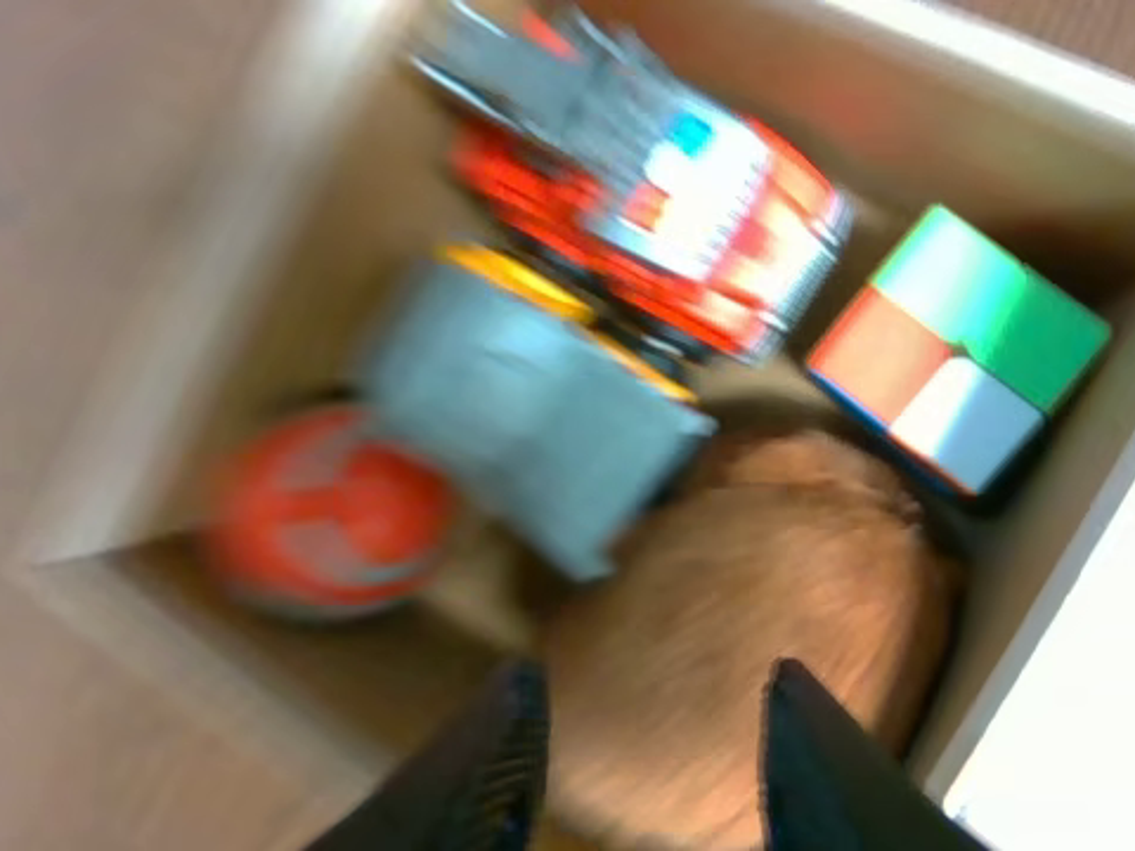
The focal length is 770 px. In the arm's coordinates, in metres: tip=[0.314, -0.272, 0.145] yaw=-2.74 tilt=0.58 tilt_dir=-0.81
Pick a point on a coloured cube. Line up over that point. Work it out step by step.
Coloured cube: at (954, 355)
Where the gripper would land: (710, 613)
Error right in the picture ≈ 0.055 m
Error up in the picture ≈ 0.059 m
Picture right, in the arm's axes = (cos(yaw), sin(yaw)) = (cos(-2.74), sin(-2.74)) = (-0.920, -0.391)
Picture up, in the arm's axes = (-sin(yaw), cos(yaw)) = (0.391, -0.920)
Move = error right × picture right + error up × picture up = 0.055 × (-0.920, -0.391) + 0.059 × (0.391, -0.920) = (-0.028, -0.076) m
Goal = tip + move = (0.314, -0.272) + (-0.028, -0.076) = (0.286, -0.348) m
Length of the move = √((-0.028)² + (-0.076)²) = 0.081 m
Already lined up (within 0.02 m)? 0.081 ≥ 0.02, so no
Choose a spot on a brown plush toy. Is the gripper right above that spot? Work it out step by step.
Brown plush toy: at (786, 566)
Where the gripper would land: (710, 613)
Error right in the picture ≈ 0.015 m
Error up in the picture ≈ 0.011 m
Picture right, in the arm's axes = (cos(yaw), sin(yaw)) = (cos(-2.74), sin(-2.74)) = (-0.920, -0.391)
Picture up, in the arm's axes = (-sin(yaw), cos(yaw)) = (0.391, -0.920)
Move = error right × picture right + error up × picture up = 0.015 × (-0.920, -0.391) + 0.011 × (0.391, -0.920) = (-0.009, -0.016) m
Goal = tip + move = (0.314, -0.272) + (-0.009, -0.016) = (0.305, -0.288) m
Length of the move = √((-0.009)² + (-0.016)²) = 0.018 m
Lined up (within 0.02 m)? 0.018 < 0.02, so yes
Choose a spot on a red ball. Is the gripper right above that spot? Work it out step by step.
Red ball: at (334, 518)
Where the gripper would land: (710, 613)
Error right in the picture ≈ -0.092 m
Error up in the picture ≈ 0.018 m
Picture right, in the arm's axes = (cos(yaw), sin(yaw)) = (cos(-2.74), sin(-2.74)) = (-0.920, -0.391)
Picture up, in the arm's axes = (-sin(yaw), cos(yaw)) = (0.391, -0.920)
Move = error right × picture right + error up × picture up = -0.092 × (-0.920, -0.391) + 0.018 × (0.391, -0.920) = (0.092, 0.019) m
Goal = tip + move = (0.314, -0.272) + (0.092, 0.019) = (0.406, -0.253) m
Length of the move = √(0.092² + 0.019²) = 0.094 m
Lined up (within 0.02 m)? 0.094 ≥ 0.02, so no
